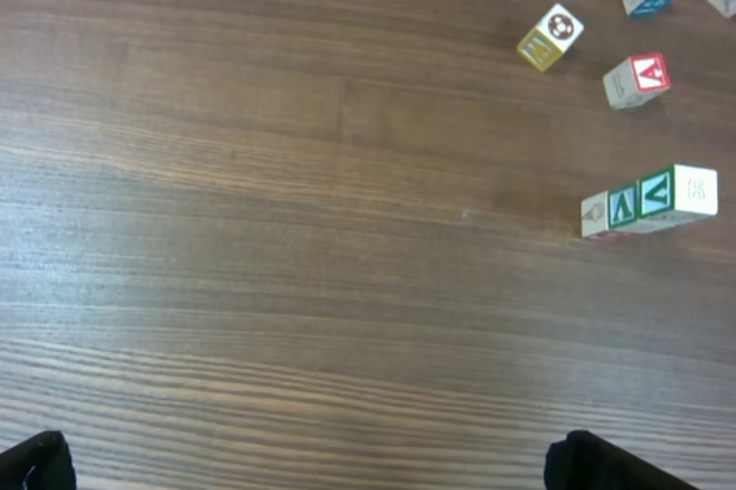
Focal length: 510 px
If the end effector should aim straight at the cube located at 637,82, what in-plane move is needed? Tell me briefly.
0.247 meters to the right and 0.039 meters up.
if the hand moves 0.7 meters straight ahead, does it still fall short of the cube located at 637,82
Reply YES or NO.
NO
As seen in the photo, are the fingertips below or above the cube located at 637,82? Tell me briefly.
The fingertips appear below the cube located at 637,82 in the photo.
